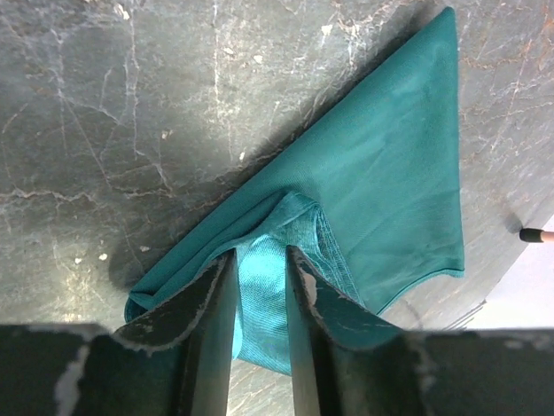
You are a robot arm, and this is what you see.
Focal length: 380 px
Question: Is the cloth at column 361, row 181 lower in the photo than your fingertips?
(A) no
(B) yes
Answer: (A)

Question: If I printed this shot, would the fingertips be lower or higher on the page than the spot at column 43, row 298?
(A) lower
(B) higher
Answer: (B)

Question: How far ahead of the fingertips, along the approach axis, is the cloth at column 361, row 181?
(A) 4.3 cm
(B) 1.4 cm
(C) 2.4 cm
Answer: (A)

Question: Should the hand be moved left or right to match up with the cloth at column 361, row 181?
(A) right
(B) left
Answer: (A)

